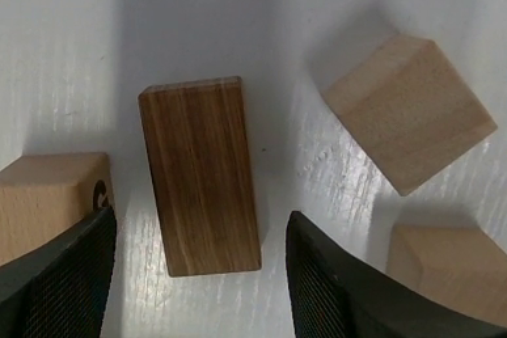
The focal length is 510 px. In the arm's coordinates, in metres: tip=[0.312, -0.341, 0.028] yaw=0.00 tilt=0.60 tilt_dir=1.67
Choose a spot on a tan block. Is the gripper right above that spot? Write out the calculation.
Tan block: at (405, 102)
Going straight down, the gripper lands at: (200, 211)
Error right in the image ≈ 0.054 m
Error up in the image ≈ 0.036 m
Image right, in the arm's axes = (cos(yaw), sin(yaw)) = (cos(0.00), sin(0.00)) = (1.000, 0.000)
Image up, in the arm's axes = (-sin(yaw), cos(yaw)) = (0.000, 1.000)
Move = error right · image right + error up · image up = 0.054 · (1.000, 0.000) + 0.036 · (0.000, 1.000) = (0.054, 0.036) m
Target = tip + move = (0.312, -0.341) + (0.054, 0.036) = (0.366, -0.305) m
Length of the move = √(0.054² + 0.036²) = 0.065 m
Lined up (within 0.02 m)? 0.065 ≥ 0.02, so no
